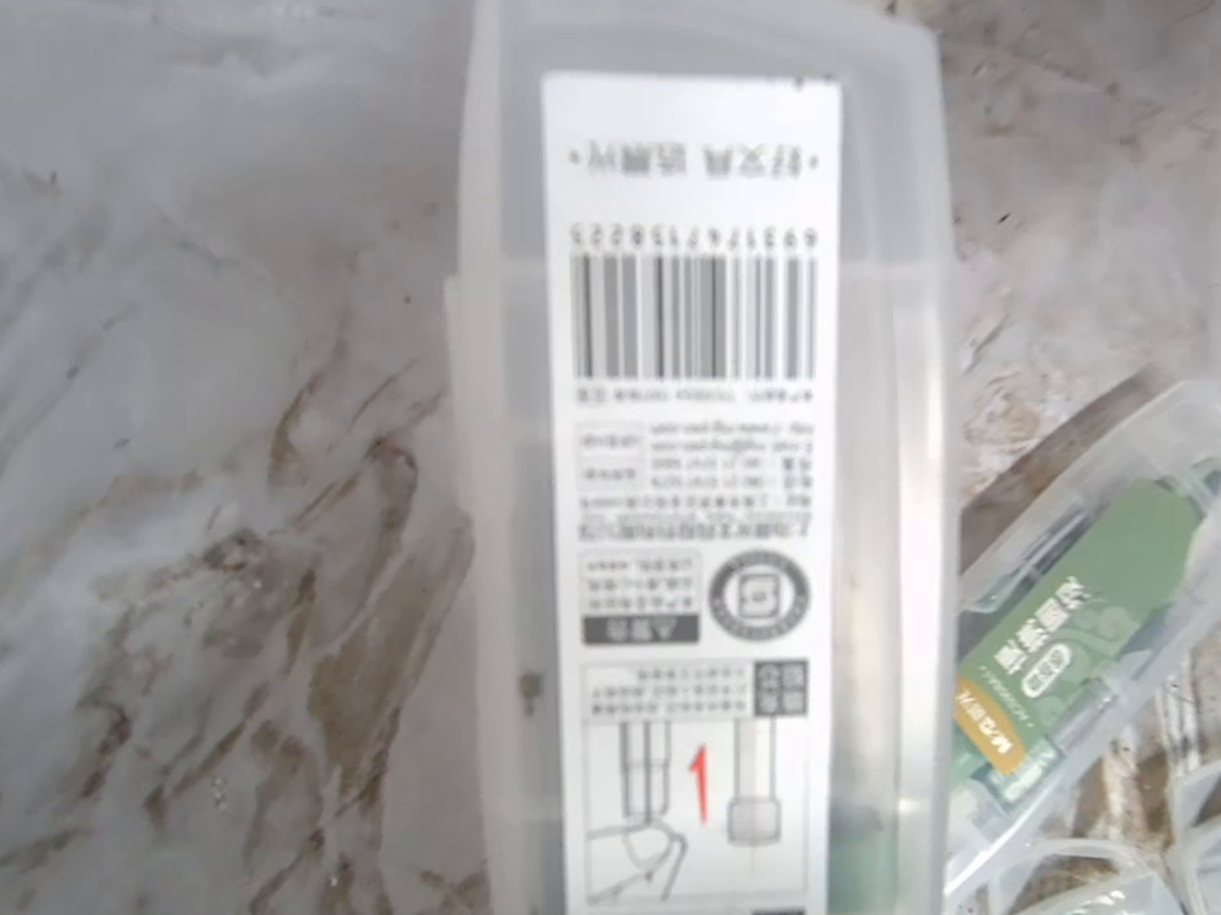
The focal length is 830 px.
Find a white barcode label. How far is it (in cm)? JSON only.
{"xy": [674, 313], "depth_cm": 6.3}
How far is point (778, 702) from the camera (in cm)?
6.7
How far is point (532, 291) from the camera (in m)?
0.062
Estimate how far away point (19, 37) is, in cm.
17.9
